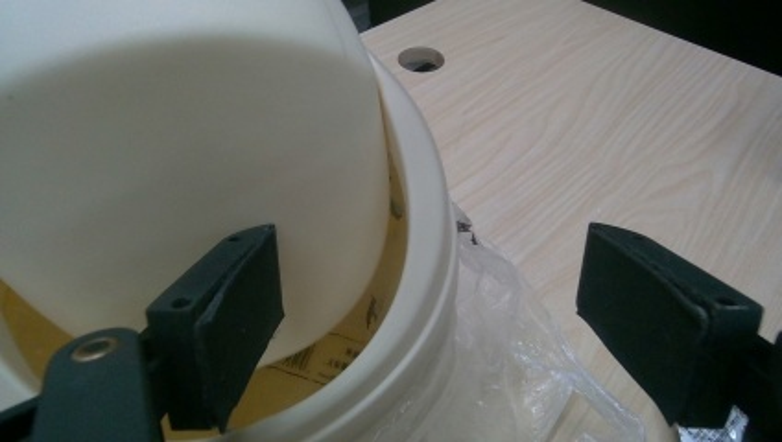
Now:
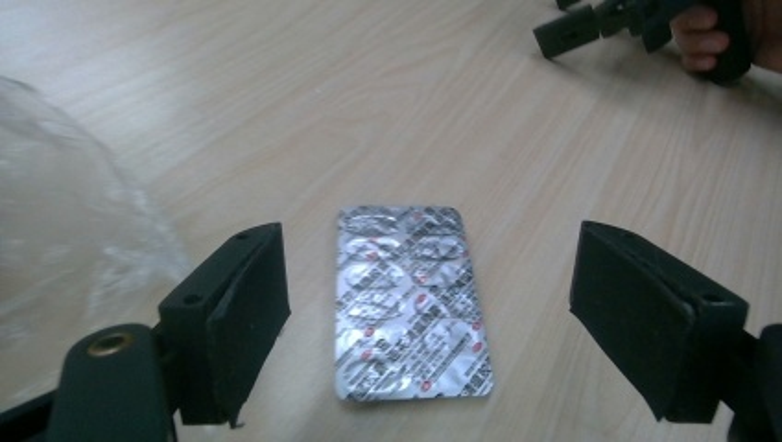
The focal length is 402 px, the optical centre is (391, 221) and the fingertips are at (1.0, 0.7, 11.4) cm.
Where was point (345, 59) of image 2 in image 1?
[613, 179]
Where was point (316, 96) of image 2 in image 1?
[598, 216]
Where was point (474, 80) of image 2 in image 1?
[734, 207]
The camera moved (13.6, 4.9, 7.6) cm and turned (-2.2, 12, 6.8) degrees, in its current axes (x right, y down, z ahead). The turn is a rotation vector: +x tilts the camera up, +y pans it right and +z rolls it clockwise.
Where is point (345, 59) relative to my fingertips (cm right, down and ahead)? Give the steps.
In image 1: (613, 179)
Lens distortion: small
Without the rotation = (613, 179) rotated by (2.2, -12, -6.8) degrees = (508, 148)
Parallax in x = 508 - 345 = 163 px
Pixels from centre = 508 - 391 = 117 px
Depth = (focal length × move right - pixels from centre × move ahead) / parallax = (402 × 13.6 - 117 × 7.6) / 163 = (5467.2 - 889.2) / 163 = 4578 / 163 = 28.1 cm
Right of the camera = (x - centre x) × depth / focal length = (345 - 391) × 28.1 / 402 = -3.2 cm
Down from the camera = (y - centre y) × depth / focal length = (59 - 221) × 28.1 / 402 = -11.3 cm
From the fingertips = (right, down, depth) - fingertips = (-3.2, -11.3, 28.1) - (1.0, 0.7, 11.4) = (-4.2, -12.0, 16.7) cm
Between the fingers? no
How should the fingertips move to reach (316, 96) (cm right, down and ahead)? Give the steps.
In image 1: (598, 216)
Lens distortion: small
Without the rotation = (598, 216) rotated by (2.2, -12, -6.8) degrees = (498, 184)
Parallax in x = 498 - 316 = 182 px
Pixels from centre = 498 - 391 = 107 px
Depth = (focal length × move right - pixels from centre × move ahead) / parallax = (402 × 13.6 - 107 × 7.6) / 182 = (5467.2 - 813.2) / 182 = 4654 / 182 = 25.6 cm
Right of the camera = (x - centre x) × depth / focal length = (316 - 391) × 25.6 / 402 = -4.8 cm
Down from the camera = (y - centre y) × depth / focal length = (96 - 221) × 25.6 / 402 = -8.0 cm
From the fingertips = (right, down, depth) - fingertips = (-4.8, -8.0, 25.6) - (1.0, 0.7, 11.4) = (-5.8, -8.7, 14.2) cm
Between the fingers? no
